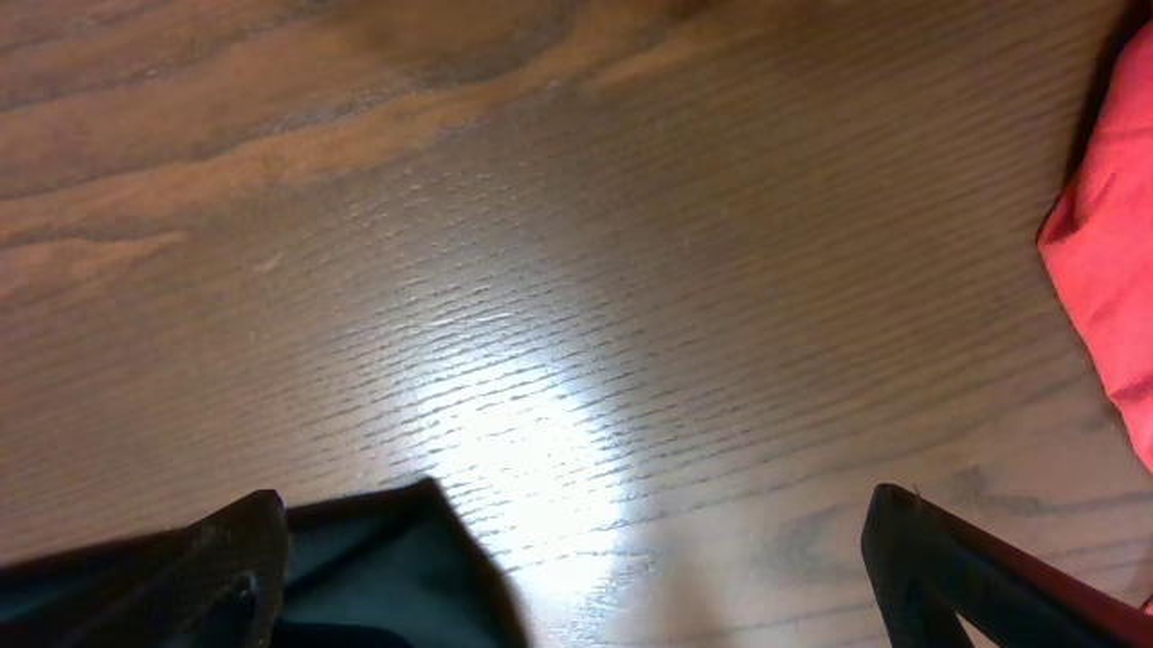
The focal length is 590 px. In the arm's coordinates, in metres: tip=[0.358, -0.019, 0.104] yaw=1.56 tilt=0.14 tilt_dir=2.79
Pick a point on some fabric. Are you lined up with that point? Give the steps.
Fabric: at (1094, 242)
Going straight down, the gripper lands at: (557, 323)
Error right in the image ≈ 0.181 m
Error up in the image ≈ 0.030 m
Image right, in the arm's axes = (cos(yaw), sin(yaw)) = (cos(1.56), sin(1.56)) = (0.011, 1.000)
Image up, in the arm's axes = (-sin(yaw), cos(yaw)) = (-1.000, 0.011)
Move = error right * image right + error up * image up = 0.181 * (0.011, 1.000) + 0.030 * (-1.000, 0.011) = (-0.028, 0.181) m
New position = tip + move = (0.358, -0.019) + (-0.028, 0.181) = (0.330, 0.162) m
Length of the move = sqrt((-0.028)^2 + 0.181^2) = 0.183 m
Lined up (within 0.02 m)? 0.183 >= 0.02, so no
